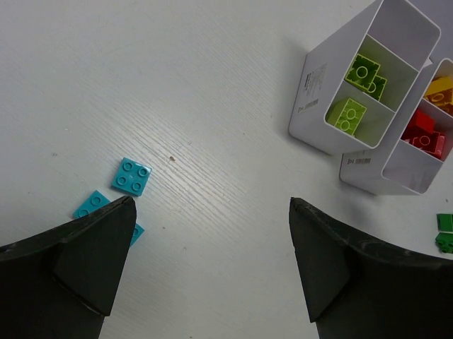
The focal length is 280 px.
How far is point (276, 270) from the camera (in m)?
0.364
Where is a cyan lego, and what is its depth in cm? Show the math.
Location: (132, 174)
Opposite edges: (118, 171), (146, 183)
Apparent size = √((146 − 118)² + (183 − 171)²) = 30 px
True size ≈ 3.0 cm
Distance from the camera = focal length × true size ÷ apparent size = 280 × 3.0 ÷ 30 = 28.0 cm
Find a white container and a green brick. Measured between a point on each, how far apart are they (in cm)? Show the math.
White container: pixel (391, 32), depth ≈ 34.9 cm
Green brick: pixel (345, 114), depth ≈ 35.2 cm
Offset across the image ≈ 12.0 cm
Depth offset = 35.2 − 34.9 = 0.3 cm
Total distance = √(offset across the image² + depth offset²) = √(12.0² + 0.3²) = 12.0 cm
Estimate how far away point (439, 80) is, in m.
0.353
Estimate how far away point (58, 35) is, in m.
0.290
